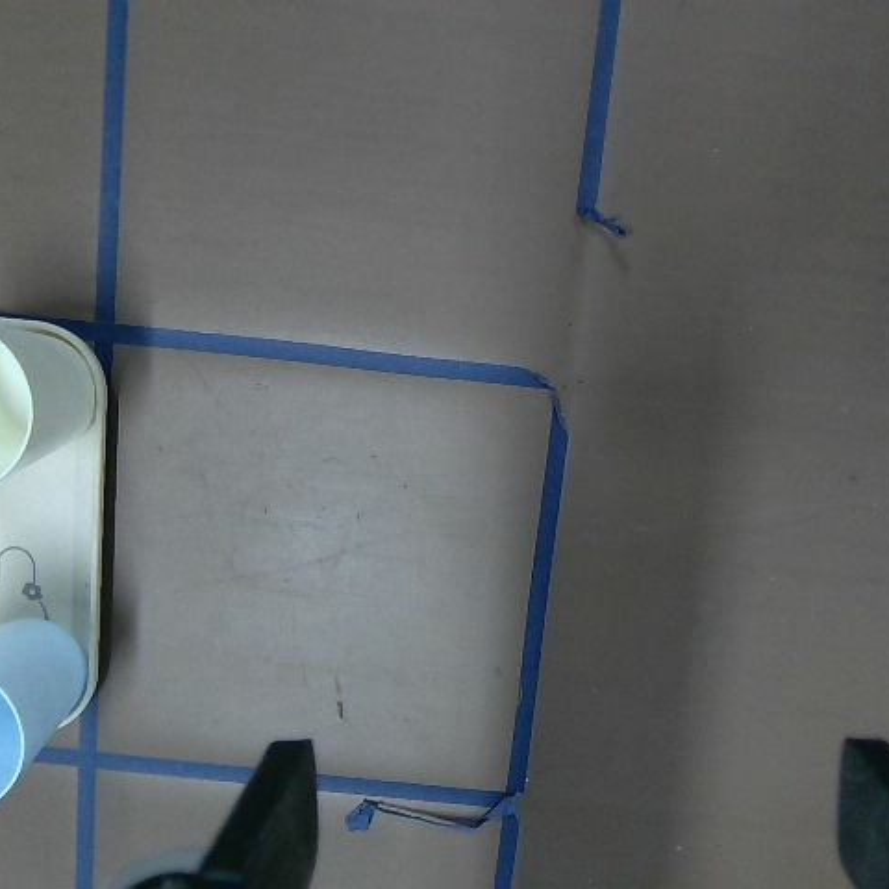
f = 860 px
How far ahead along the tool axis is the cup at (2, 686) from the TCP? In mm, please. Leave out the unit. 233
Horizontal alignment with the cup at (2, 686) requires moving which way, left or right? left
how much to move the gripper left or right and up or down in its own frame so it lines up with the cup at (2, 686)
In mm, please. left: 254, down: 79
